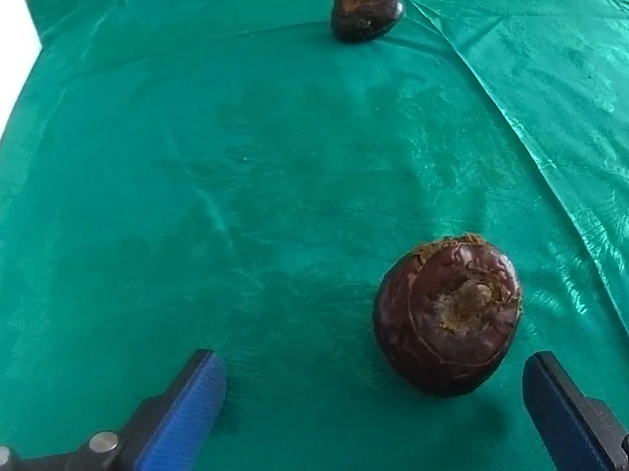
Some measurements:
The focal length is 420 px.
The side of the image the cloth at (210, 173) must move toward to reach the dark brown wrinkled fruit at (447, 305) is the right.
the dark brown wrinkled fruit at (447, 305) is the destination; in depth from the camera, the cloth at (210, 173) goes closer
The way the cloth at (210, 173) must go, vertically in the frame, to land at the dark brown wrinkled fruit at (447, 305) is down.
